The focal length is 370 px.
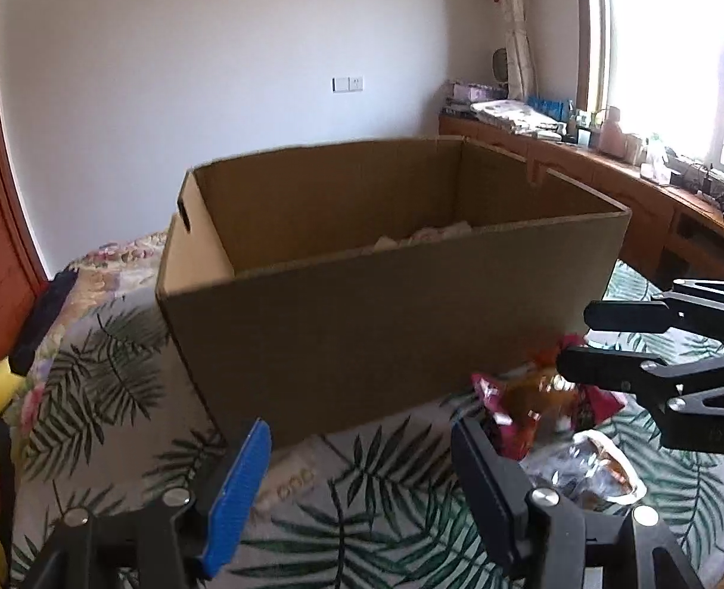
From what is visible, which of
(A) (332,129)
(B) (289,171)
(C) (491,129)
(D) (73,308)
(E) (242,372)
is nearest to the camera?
(E) (242,372)

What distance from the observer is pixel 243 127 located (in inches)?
67.90

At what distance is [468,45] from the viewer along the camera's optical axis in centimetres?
184.7

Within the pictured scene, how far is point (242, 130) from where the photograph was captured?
68.24 inches

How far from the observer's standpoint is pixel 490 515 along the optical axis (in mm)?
72

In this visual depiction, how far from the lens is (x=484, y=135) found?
1.751m

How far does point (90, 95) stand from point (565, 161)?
2263 millimetres

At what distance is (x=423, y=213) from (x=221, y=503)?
1.296ft

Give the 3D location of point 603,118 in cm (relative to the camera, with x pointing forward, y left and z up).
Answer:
(136.8, -117.9, 90.8)

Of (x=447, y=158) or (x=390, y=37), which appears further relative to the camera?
(x=390, y=37)

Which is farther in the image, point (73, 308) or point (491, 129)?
point (491, 129)

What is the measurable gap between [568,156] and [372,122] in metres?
1.127

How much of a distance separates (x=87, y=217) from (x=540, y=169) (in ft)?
7.628

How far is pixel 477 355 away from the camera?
0.222m

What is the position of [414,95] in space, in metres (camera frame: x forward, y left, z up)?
(1.953, -0.309, 1.200)

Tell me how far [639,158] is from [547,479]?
65.58 inches

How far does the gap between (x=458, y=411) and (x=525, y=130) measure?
1.680m

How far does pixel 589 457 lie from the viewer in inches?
6.80

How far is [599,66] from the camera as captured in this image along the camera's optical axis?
132.3 cm

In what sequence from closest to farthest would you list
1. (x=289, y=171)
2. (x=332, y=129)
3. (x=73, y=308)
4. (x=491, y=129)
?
(x=289, y=171) < (x=73, y=308) < (x=491, y=129) < (x=332, y=129)

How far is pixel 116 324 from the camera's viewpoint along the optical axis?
0.310 m

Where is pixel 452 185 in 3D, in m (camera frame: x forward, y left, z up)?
(0.416, -0.107, 0.131)

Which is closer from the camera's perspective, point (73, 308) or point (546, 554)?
point (546, 554)
